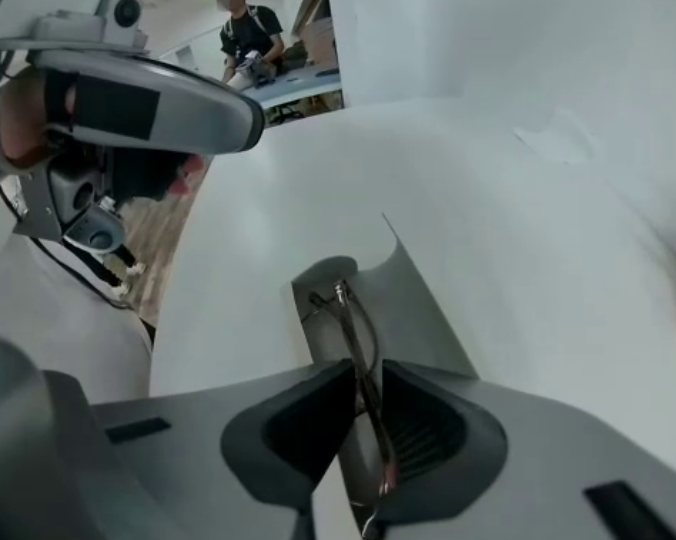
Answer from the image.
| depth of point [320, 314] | 0.158 meters. |
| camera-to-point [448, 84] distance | 0.410 meters. |
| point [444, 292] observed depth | 0.146 meters. |
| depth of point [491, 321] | 0.127 meters. |
